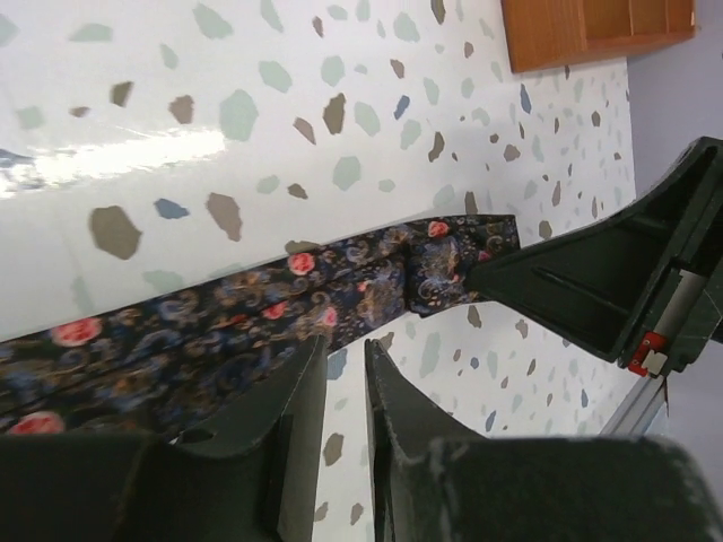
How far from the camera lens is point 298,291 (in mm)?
192

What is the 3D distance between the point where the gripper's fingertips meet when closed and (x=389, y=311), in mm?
81

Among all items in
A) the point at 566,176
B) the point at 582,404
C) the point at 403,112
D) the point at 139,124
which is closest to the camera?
the point at 139,124

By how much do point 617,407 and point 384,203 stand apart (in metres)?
0.395

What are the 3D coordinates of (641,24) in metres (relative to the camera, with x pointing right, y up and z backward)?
(0.234, 0.215, -0.374)

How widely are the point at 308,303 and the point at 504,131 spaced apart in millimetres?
197

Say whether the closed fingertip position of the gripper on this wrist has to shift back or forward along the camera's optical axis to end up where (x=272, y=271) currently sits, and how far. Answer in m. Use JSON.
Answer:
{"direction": "forward", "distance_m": 0.037}

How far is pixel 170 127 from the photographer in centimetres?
16.0

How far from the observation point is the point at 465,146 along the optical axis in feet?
0.903

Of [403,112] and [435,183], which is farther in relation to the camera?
[435,183]

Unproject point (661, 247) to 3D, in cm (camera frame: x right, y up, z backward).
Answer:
(12.7, 1.2, -19.0)

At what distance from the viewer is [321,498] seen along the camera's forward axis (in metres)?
0.215

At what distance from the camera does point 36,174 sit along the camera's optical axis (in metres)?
0.135

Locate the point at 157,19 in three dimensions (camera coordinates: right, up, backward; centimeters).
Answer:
(-7.5, 9.1, -15.5)

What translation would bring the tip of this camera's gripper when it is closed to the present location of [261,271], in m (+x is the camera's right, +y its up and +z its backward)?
(-0.036, 0.026, -0.034)

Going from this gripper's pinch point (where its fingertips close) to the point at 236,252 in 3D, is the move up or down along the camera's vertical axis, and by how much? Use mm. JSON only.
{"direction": "up", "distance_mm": 34}

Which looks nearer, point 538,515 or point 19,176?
point 538,515

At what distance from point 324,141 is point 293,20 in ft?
0.172

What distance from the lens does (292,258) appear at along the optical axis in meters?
0.193

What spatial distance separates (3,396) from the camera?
0.409 feet

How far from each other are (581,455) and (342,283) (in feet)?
0.573

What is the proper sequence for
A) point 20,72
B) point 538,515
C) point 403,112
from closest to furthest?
point 538,515, point 20,72, point 403,112

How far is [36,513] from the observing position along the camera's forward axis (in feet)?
0.099

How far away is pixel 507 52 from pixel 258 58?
0.195 m

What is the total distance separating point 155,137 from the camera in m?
0.157

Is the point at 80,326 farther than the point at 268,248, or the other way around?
the point at 268,248

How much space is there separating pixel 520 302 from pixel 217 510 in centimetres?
19.8
